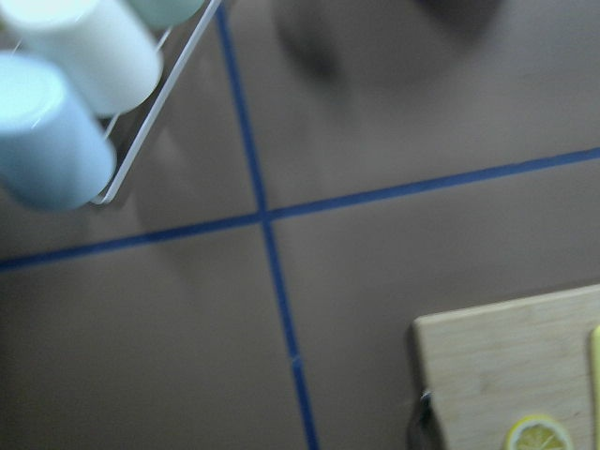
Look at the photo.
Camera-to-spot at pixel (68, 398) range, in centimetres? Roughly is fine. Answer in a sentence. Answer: The spot at pixel (68, 398) appears at a camera distance of 37 centimeters.
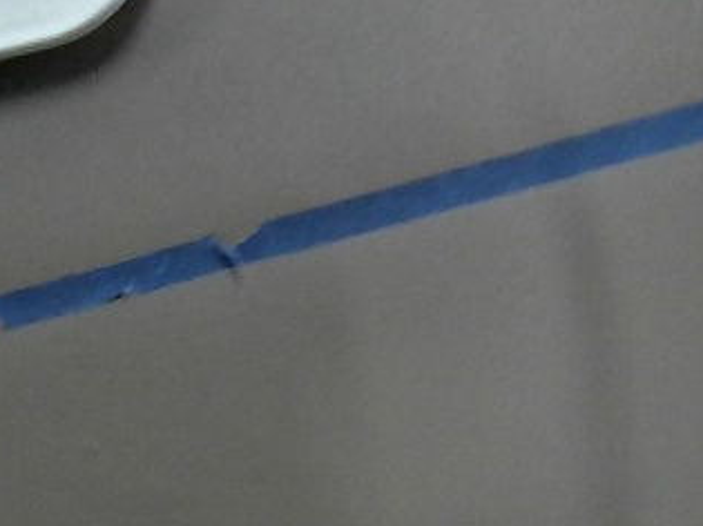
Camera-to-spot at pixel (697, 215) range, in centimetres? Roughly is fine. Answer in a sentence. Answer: The spot at pixel (697, 215) appears at a camera distance of 27 centimeters.
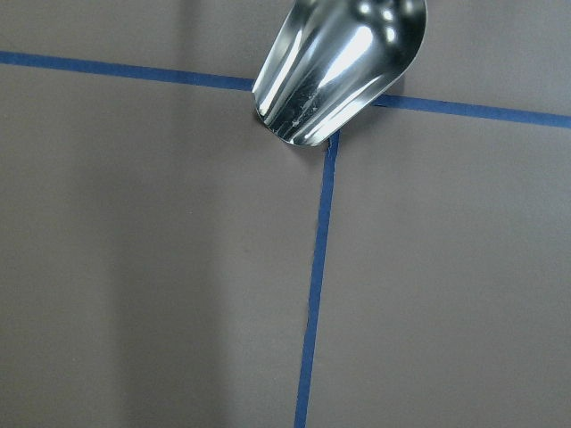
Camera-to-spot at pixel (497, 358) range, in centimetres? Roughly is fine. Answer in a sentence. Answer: The spot at pixel (497, 358) appears at a camera distance of 36 centimeters.
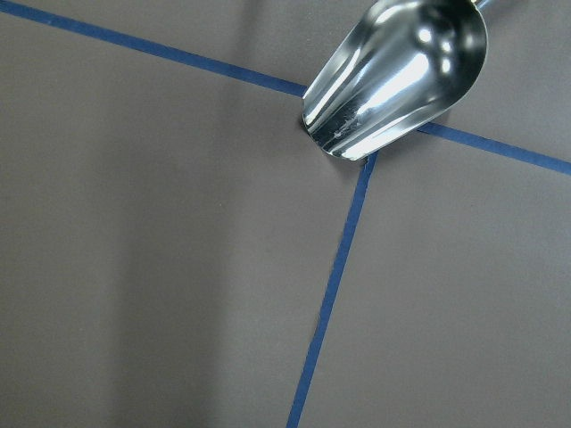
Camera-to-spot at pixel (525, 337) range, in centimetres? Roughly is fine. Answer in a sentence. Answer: The spot at pixel (525, 337) appears at a camera distance of 37 centimeters.
